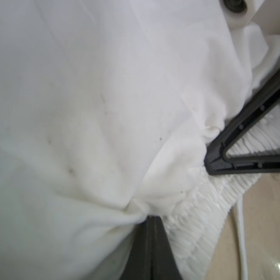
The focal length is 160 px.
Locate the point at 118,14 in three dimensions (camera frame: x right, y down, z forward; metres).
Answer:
(-0.011, -0.060, 0.080)

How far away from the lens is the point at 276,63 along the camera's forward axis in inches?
3.93

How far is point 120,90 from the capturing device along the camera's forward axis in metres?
0.079

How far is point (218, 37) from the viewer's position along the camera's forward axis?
0.088m

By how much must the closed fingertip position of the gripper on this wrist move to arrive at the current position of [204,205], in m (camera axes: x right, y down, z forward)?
(0.032, -0.009, 0.001)

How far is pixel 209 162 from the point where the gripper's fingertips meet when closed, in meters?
0.050

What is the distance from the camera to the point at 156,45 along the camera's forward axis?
0.085m

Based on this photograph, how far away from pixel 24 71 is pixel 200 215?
123mm

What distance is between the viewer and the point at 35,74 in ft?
0.275

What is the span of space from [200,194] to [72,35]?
0.110m

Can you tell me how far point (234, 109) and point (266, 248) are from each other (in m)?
0.114

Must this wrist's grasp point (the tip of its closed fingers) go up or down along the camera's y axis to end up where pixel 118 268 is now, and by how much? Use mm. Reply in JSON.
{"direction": "down", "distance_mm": 19}

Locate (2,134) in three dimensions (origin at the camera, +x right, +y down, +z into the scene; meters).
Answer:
(-0.066, -0.002, 0.083)

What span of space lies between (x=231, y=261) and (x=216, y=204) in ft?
0.167

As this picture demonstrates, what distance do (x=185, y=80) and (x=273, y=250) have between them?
0.151 m

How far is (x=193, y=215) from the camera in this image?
96 millimetres

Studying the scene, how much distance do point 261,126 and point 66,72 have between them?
12.6 centimetres

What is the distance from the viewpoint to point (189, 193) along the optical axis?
9.6 cm

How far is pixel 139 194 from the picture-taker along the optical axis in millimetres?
92

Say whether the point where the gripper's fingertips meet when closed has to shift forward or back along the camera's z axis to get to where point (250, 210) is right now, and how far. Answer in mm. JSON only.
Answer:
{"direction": "forward", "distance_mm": 27}

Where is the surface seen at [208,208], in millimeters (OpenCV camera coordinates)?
(44, 41, 97)

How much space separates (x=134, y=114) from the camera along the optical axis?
8.1 cm
